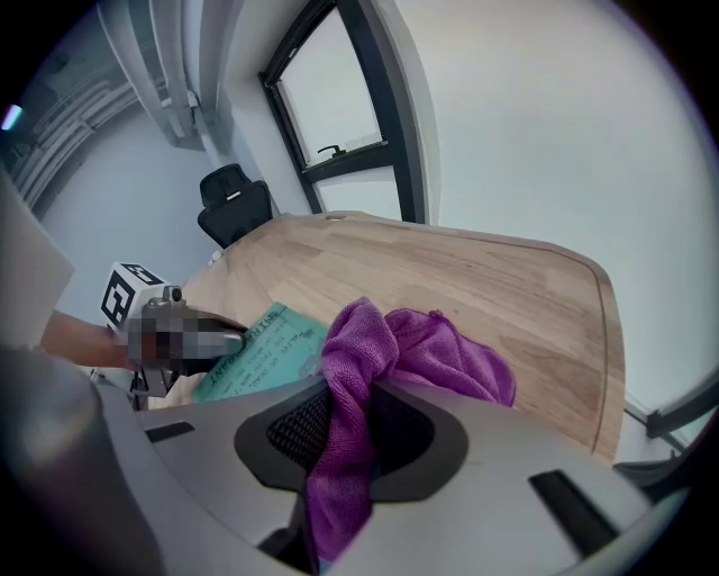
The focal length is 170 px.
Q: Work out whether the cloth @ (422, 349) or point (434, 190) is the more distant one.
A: Point (434, 190)
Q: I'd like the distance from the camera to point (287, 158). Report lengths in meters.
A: 0.95 meters
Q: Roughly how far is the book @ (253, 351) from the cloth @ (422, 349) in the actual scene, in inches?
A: 7 inches
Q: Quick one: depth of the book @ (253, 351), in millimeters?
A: 166 millimeters
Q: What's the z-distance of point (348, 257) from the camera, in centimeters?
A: 32 centimeters
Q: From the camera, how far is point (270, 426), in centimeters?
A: 5 centimeters
